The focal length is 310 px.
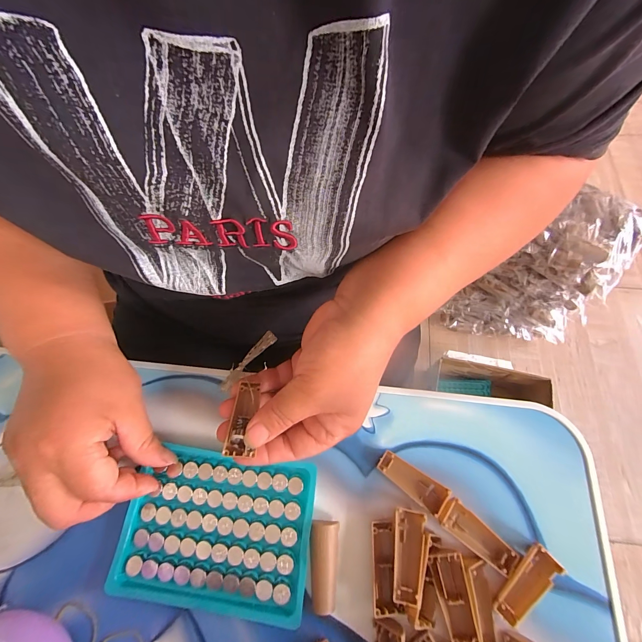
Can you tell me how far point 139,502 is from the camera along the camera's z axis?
224 mm

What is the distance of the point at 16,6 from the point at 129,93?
0.132 feet

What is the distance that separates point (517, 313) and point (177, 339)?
0.705 meters

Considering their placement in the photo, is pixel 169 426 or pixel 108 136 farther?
pixel 169 426

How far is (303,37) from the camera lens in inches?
5.01

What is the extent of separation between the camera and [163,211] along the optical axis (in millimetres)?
163

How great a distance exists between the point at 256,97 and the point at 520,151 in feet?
0.570

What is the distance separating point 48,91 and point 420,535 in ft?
1.020

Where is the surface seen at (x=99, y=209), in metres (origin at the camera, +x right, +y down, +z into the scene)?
(-0.122, -0.061, 0.167)

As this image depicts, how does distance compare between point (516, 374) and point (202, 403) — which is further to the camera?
point (516, 374)

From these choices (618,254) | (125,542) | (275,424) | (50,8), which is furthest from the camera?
(618,254)

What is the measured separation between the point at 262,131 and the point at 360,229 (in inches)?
2.79

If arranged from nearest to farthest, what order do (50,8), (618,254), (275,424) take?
1. (50,8)
2. (275,424)
3. (618,254)

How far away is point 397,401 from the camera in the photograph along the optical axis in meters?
0.250

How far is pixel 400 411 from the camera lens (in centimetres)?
24.6

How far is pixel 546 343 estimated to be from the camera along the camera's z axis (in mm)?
790

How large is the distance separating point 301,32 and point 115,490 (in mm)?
264

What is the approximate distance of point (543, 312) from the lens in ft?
2.154

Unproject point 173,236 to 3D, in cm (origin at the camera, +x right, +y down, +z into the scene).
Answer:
(-8.7, -5.0, 18.0)

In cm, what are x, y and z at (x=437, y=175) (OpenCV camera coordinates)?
(6.5, -8.1, 17.0)

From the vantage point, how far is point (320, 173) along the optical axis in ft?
0.500

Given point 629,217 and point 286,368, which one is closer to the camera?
point 286,368

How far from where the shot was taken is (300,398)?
184 millimetres
